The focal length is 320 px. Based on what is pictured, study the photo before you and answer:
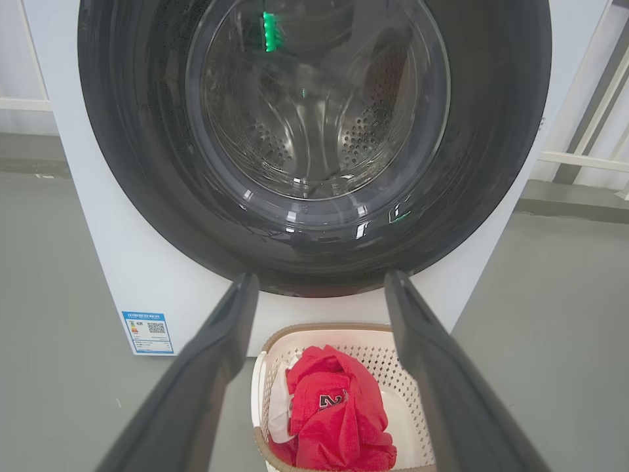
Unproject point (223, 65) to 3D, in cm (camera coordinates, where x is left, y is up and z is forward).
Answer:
(10.3, 19.1, 35.4)

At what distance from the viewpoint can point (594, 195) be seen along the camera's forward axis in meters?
1.33

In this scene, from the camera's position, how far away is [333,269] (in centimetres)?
44.7

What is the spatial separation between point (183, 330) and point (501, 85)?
0.57 meters

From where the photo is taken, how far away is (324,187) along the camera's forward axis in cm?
44.5

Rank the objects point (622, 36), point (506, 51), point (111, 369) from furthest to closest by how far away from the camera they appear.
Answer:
point (622, 36) > point (111, 369) > point (506, 51)

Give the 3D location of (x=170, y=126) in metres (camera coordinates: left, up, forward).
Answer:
(0.163, 0.124, 0.360)

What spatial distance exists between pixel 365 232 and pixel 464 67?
223 millimetres

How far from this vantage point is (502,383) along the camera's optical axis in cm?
62.2

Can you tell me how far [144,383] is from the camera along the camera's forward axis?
56.0 centimetres

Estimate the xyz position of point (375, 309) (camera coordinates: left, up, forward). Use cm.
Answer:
(-10.3, -12.4, 54.1)

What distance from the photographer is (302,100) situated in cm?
38.8

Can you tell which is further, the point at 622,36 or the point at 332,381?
the point at 622,36

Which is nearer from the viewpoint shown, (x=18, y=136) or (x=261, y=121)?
(x=261, y=121)

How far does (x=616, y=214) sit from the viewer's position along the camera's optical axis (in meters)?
1.26

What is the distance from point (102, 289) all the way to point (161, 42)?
0.60m

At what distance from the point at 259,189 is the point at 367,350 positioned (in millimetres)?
327

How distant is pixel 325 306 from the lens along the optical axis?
1.748ft

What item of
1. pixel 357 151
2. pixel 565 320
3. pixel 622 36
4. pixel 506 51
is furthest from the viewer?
pixel 622 36

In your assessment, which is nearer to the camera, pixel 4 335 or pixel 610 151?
pixel 4 335

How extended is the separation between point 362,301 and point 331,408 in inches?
6.86

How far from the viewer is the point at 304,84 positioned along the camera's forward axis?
0.38m

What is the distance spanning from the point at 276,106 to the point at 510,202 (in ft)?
1.15
